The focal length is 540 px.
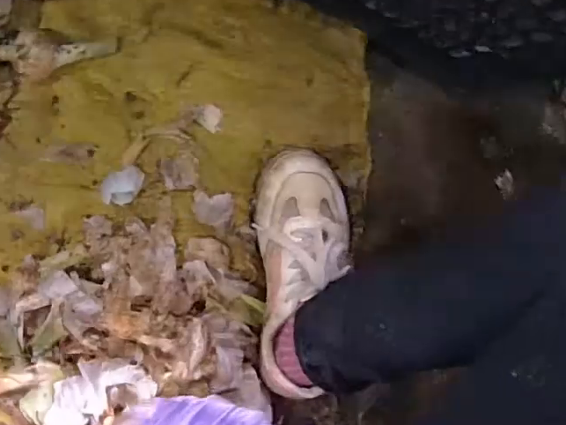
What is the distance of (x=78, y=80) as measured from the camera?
1.619 feet

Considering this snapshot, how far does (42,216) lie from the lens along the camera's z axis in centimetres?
48.8

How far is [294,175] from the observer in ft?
1.758

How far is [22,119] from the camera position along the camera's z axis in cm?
48.1

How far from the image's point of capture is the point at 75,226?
0.496 metres

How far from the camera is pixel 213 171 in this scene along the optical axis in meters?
0.536
